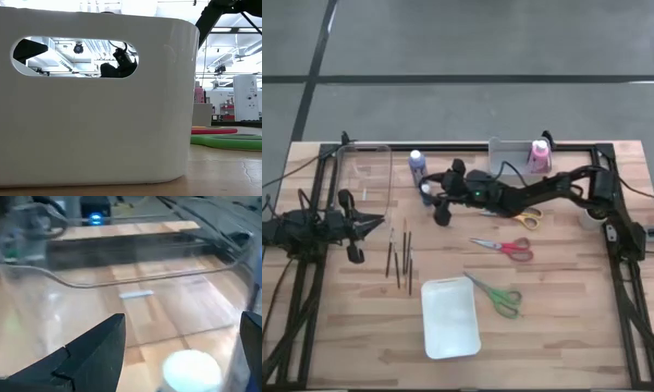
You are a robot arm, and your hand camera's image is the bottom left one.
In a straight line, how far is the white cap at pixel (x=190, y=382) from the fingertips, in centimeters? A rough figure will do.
About 3 cm straight-line.

